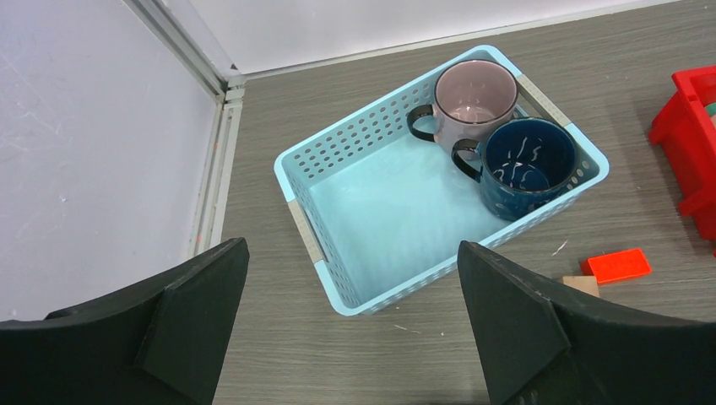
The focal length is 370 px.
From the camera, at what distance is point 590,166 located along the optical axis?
35.1 cm

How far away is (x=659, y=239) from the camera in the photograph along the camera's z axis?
1.240ft

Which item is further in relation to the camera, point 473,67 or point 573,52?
point 573,52

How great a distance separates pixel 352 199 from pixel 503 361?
38.1 centimetres

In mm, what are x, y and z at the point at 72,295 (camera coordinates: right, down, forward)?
(-305, 99, 386)

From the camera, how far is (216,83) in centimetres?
64.7

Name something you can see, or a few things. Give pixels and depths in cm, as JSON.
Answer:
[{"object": "navy mug", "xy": [528, 164], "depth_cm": 42.4}, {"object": "blue basket", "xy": [338, 304], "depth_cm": 34.5}, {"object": "mauve mug", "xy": [473, 93], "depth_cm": 43.7}]

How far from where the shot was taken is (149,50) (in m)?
0.52

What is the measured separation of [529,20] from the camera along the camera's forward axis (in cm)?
53.3

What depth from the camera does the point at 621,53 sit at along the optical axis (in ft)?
1.56

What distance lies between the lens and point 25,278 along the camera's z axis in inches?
13.58

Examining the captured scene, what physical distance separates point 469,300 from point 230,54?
0.61 meters

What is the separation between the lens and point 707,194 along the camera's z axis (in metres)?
0.34

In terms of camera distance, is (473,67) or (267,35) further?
(267,35)

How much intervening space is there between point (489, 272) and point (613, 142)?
42.1cm

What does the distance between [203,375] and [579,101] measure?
0.52 m

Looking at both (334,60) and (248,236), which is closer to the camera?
(248,236)

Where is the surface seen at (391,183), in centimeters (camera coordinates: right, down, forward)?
(4.4, -2.6, 47.5)
